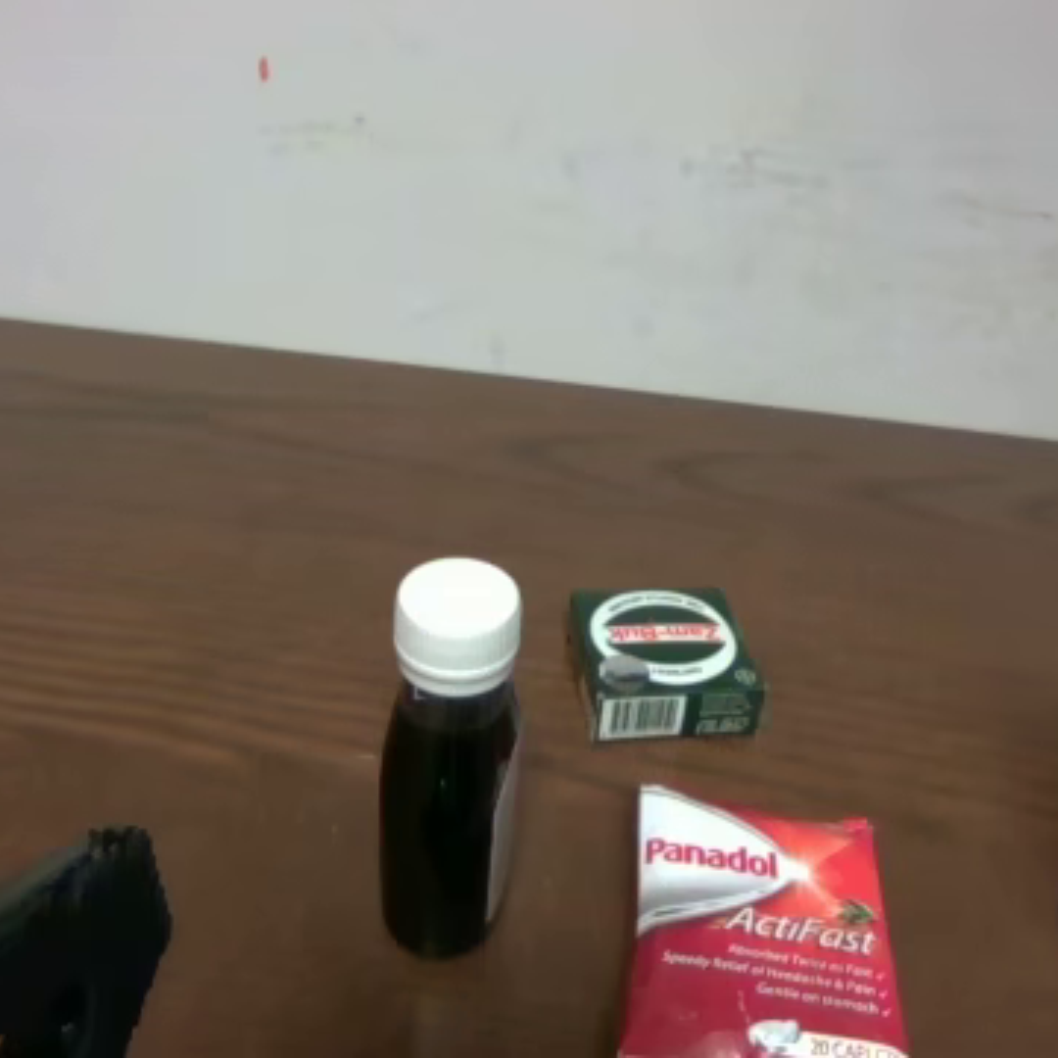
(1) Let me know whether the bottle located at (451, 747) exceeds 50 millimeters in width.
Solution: No.
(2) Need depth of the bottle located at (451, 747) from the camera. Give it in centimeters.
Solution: About 22.9 centimeters from the camera.
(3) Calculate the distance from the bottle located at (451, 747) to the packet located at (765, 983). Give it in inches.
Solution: Close to 3.8 inches.
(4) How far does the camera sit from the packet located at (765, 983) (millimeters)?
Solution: The depth is 234 millimeters.
